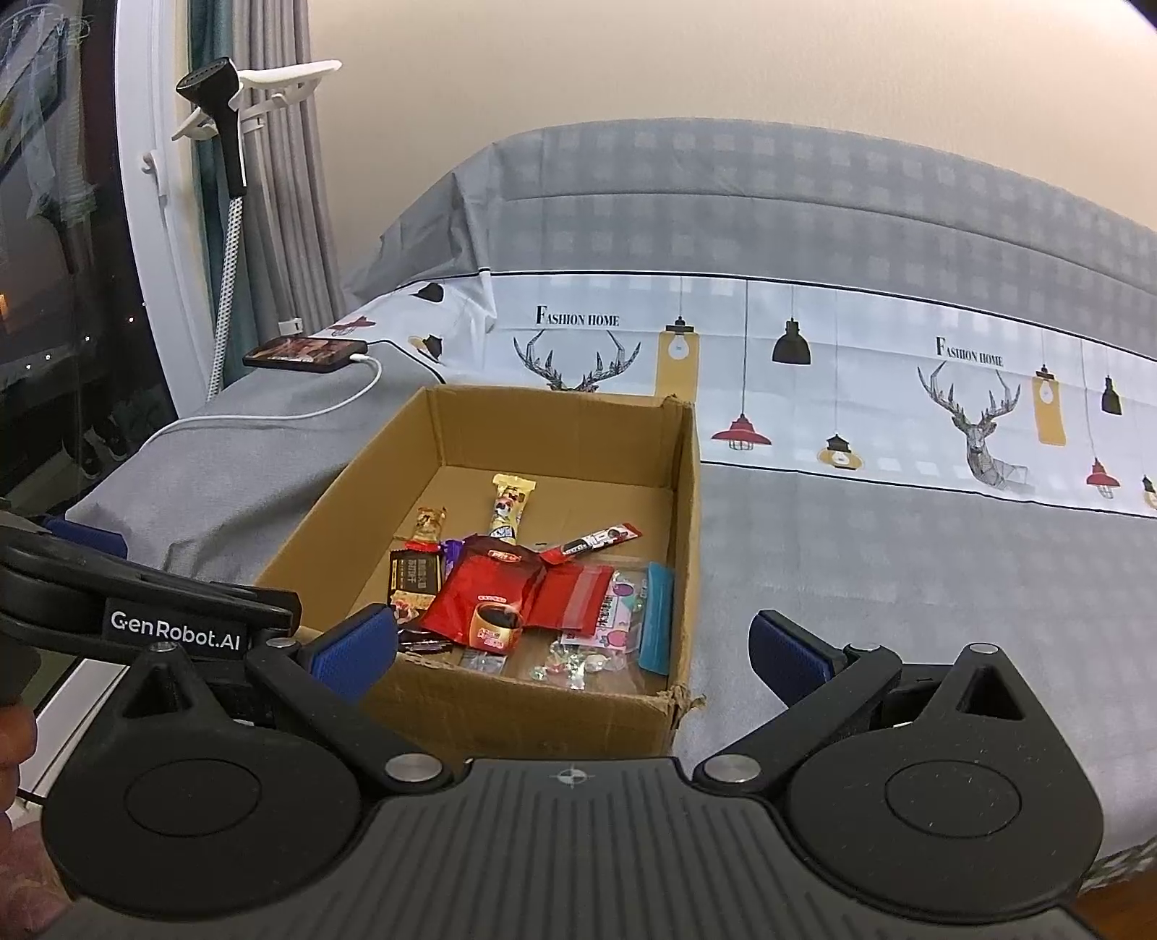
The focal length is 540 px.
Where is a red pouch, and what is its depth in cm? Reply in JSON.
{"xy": [479, 605], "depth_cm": 40.4}
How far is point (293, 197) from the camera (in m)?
0.92
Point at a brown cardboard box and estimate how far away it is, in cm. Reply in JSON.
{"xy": [604, 461], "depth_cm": 57.0}
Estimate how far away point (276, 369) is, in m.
0.54
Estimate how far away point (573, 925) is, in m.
0.03
